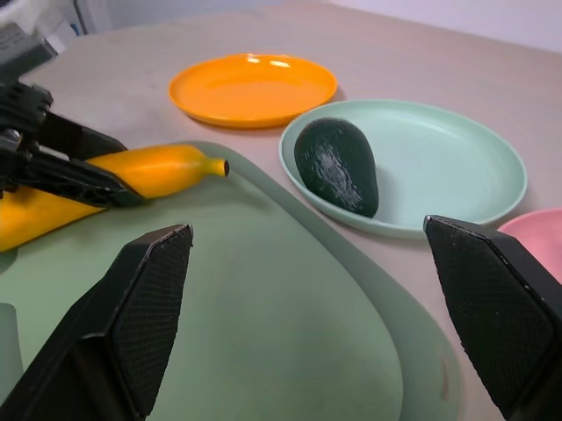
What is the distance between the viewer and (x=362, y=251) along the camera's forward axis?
22.7 cm

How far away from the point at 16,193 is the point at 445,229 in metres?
0.25

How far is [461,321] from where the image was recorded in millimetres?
83

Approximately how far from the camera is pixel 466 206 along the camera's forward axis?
0.25 meters

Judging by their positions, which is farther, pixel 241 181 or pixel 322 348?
pixel 241 181

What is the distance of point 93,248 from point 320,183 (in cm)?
16.3

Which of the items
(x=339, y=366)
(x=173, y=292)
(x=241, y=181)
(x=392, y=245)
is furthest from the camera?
(x=241, y=181)

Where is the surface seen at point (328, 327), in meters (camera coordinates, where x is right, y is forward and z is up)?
(0.029, 0.189, -0.064)

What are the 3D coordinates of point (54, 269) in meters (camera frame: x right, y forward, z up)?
(-0.146, 0.225, -0.039)

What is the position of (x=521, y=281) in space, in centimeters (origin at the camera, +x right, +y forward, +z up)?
(4.6, 6.5, -1.3)

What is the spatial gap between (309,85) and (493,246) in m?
0.39

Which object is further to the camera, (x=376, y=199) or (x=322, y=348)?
(x=376, y=199)

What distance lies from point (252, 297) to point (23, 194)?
6.37 inches

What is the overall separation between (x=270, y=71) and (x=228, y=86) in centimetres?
6.6

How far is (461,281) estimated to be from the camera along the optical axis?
0.08m

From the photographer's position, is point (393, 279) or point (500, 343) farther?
point (393, 279)

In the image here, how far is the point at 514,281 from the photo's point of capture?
0.07m

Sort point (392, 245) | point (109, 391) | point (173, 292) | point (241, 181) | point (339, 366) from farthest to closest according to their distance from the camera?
point (241, 181) → point (392, 245) → point (339, 366) → point (173, 292) → point (109, 391)

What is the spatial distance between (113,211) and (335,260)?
0.540 feet

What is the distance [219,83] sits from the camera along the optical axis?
0.45 m

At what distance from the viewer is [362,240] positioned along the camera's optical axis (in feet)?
0.77

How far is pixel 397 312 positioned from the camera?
193mm

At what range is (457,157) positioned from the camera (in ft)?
1.00
